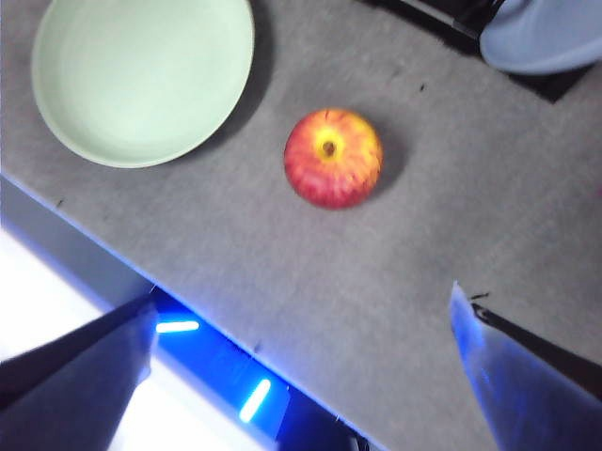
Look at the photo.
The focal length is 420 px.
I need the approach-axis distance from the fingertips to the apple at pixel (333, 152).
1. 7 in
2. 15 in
1. 7 in

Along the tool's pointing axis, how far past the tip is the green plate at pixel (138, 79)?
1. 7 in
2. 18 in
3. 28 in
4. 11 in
4. 11 in

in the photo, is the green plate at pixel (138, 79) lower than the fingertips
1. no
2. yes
1. no

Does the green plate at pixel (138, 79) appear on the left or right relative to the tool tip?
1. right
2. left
2. left

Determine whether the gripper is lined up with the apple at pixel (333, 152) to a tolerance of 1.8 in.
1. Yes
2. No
1. Yes

